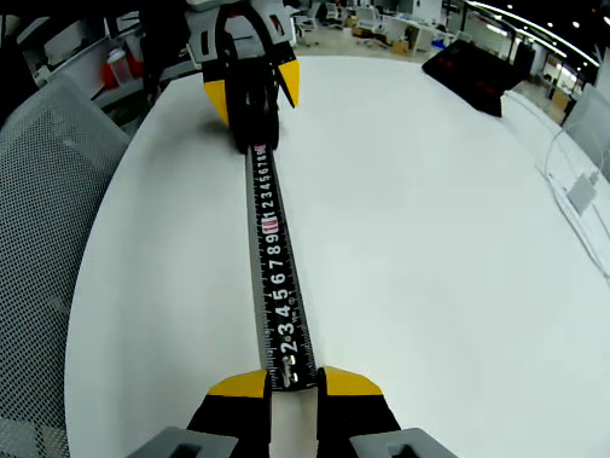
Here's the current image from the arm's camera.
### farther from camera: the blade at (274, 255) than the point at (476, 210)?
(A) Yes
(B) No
B

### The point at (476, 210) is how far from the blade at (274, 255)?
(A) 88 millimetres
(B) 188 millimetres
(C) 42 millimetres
B

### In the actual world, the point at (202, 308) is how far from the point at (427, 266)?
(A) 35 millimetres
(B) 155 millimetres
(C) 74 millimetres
B

